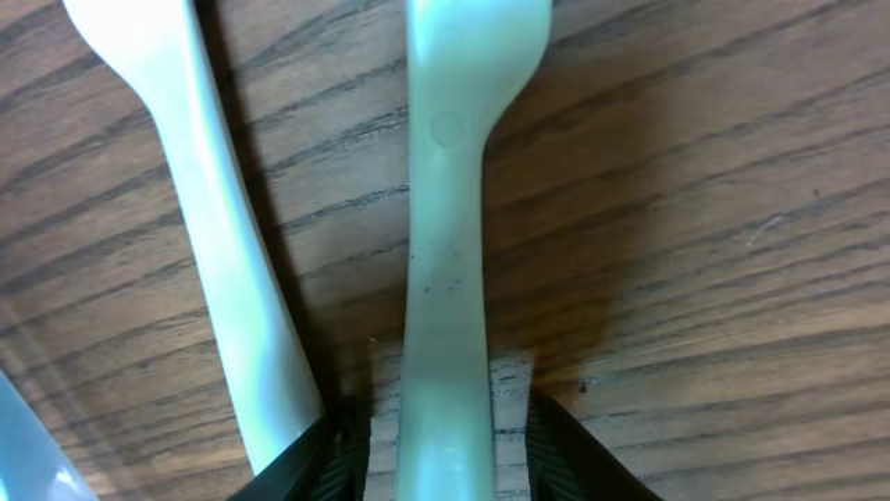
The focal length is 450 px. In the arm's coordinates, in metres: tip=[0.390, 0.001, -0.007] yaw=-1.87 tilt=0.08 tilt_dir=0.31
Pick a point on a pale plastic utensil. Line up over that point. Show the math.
Pale plastic utensil: at (141, 32)
Where the gripper would land: (440, 414)
Error right in the image ≈ -0.050 m
Error up in the image ≈ 0.074 m
Image right, in the arm's axes = (cos(yaw), sin(yaw)) = (cos(-1.87), sin(-1.87)) = (-0.295, -0.956)
Image up, in the arm's axes = (-sin(yaw), cos(yaw)) = (0.956, -0.295)
Move = error right × image right + error up × image up = -0.050 × (-0.295, -0.956) + 0.074 × (0.956, -0.295) = (0.085, 0.026) m
Target = tip + move = (0.390, 0.001) + (0.085, 0.026) = (0.475, 0.027) m
Length of the move = √(0.085² + 0.026²) = 0.089 m
Lined up to begin with (within 0.02 m)? 0.089 ≥ 0.02, so no
